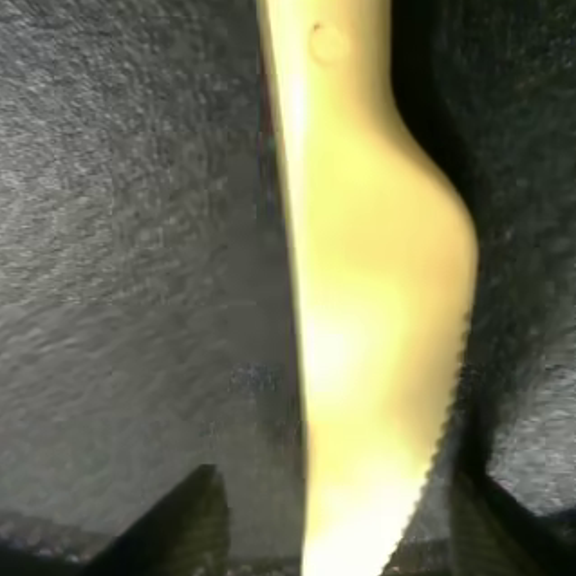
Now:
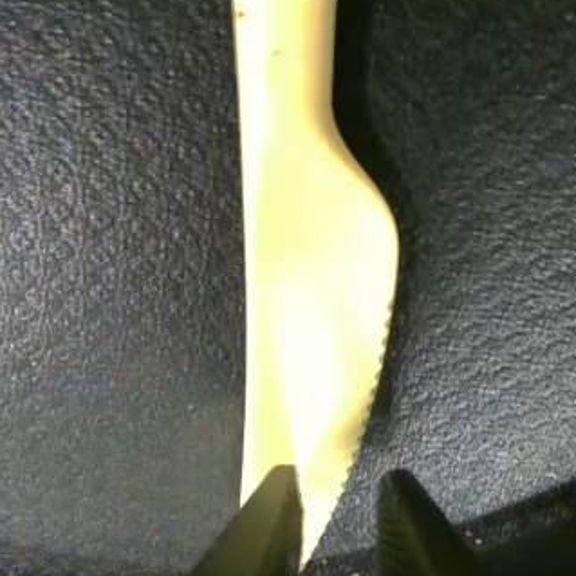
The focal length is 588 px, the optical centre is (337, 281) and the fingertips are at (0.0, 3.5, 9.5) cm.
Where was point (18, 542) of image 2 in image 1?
[59, 521]
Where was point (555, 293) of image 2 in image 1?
out of view
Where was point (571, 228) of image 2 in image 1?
out of view
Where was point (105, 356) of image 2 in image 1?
[115, 349]
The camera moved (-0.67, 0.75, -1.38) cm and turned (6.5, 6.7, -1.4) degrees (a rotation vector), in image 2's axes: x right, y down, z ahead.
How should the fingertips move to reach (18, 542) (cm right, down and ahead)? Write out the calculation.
In image 1: (59, 521)
Lens distortion: small
Corrected for the turn = (59, 521) rotated by (-6.5, -6.7, 1.4) degrees = (-58, 614)
Shift in x = -58 − 18 = -76 px
Pixels from centre = -58 − 337 = -395 px
Depth = (focal length × move right − pixels from centre × move ahead) ÷ shift = (588 × (-0.67) − (-395) × (-1.38)) ÷ (-76) = (-393.96 − 545.1) ÷ (-76) = -939.06 ÷ (-76) = 12.4 cm
Right of the camera = (x − centre x) × depth ÷ focal length = (18 − 337) × 12.4 ÷ 588 = -6.7 cm
Down from the camera = (y − centre y) × depth ÷ focal length = (542 − 281) × 12.4 ÷ 588 = 5.5 cm
Offset = (right, down, depth) − fingertips = (-6.7, 5.5, 12.4) − (0.0, 3.5, 9.5) = (-6.7, 2.0, 2.9) cm
Would closing now pinch that exact spot? no
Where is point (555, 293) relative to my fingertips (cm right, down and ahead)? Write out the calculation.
In image 1: out of view, so can't triangulate
Depth by eye ≈ 9.1 cm
Right of the camera = (x − centre x) × depth ÷ focal length = (555 − 337) × 9.1 ÷ 588 = 3.4 cm
Down from the camera = (y − centre y) × depth ÷ focal length = (293 − 281) × 9.1 ÷ 588 = 0.2 cm
Offset = (right, down, depth) − fingertips = (3.4, 0.2, 9.1) − (0.0, 3.5, 9.5) = (3.4, -3.3, -0.4) cm
Would closing now pinch that exact spot? no
